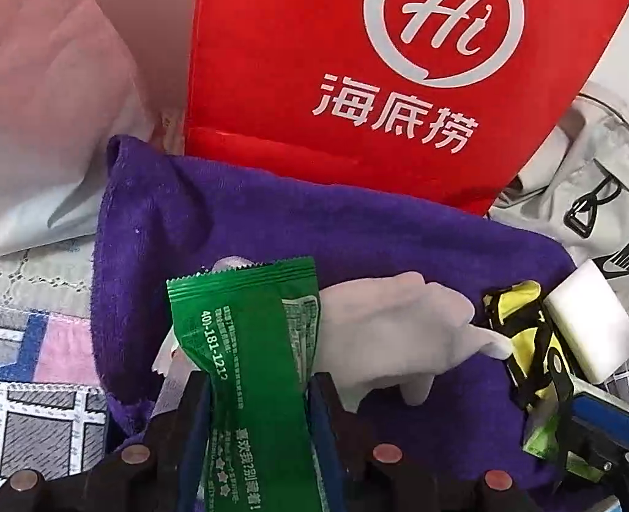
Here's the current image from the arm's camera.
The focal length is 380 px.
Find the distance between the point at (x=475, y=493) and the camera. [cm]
~6.8 centimetres.
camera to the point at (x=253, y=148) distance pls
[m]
~0.207 metres.
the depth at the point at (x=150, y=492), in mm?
~62 millimetres.
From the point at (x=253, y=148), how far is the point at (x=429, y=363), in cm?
~14.6 centimetres.
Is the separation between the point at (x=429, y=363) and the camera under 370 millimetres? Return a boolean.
True
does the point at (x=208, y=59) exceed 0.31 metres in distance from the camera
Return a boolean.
False
